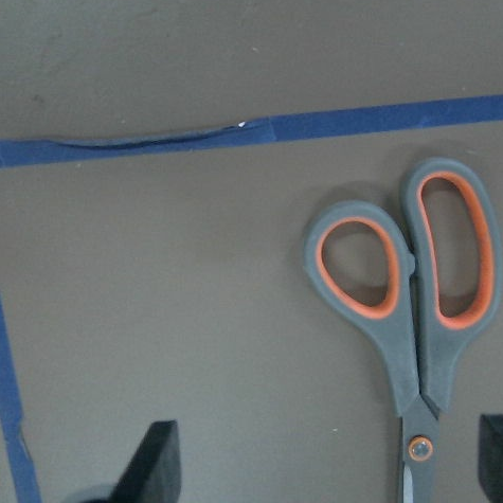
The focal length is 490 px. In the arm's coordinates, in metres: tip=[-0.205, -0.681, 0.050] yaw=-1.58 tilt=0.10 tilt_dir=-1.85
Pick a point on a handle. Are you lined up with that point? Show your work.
Handle: pixel (446, 336)
Where the gripper would land: (307, 373)
Offset right in the image ≈ 0.056 m
Offset up in the image ≈ 0.018 m
Image right, in the arm's axes = (cos(yaw), sin(yaw)) = (cos(-1.58), sin(-1.58)) = (-0.009, -1.000)
Image up, in the arm's axes = (-sin(yaw), cos(yaw)) = (1.000, -0.009)
Move = offset right × image right + offset up × image up = 0.056 × (-0.009, -1.000) + 0.018 × (1.000, -0.009) = (0.017, -0.056) m
Target = tip + move = (-0.205, -0.681) + (0.017, -0.056) = (-0.188, -0.737) m
Distance to move = √(0.017² + (-0.056)²) = 0.059 m
Lined up (within 0.02 m)? 0.059 ≥ 0.02, so no
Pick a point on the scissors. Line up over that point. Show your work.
Scissors: pixel (419, 348)
Where the gripper would land: (307, 373)
Offset right in the image ≈ 0.046 m
Offset up in the image ≈ 0.011 m
Image right, in the arm's axes = (cos(yaw), sin(yaw)) = (cos(-1.58), sin(-1.58)) = (-0.009, -1.000)
Image up, in the arm's axes = (-sin(yaw), cos(yaw)) = (1.000, -0.009)
Move = offset right × image right + offset up × image up = 0.046 × (-0.009, -1.000) + 0.011 × (1.000, -0.009) = (0.011, -0.046) m
Target = tip + move = (-0.205, -0.681) + (0.011, -0.046) = (-0.194, -0.727) m
Distance to move = √(0.011² + (-0.046)²) = 0.047 m
Lined up to begin with (within 0.02 m)? 0.047 ≥ 0.02, so no
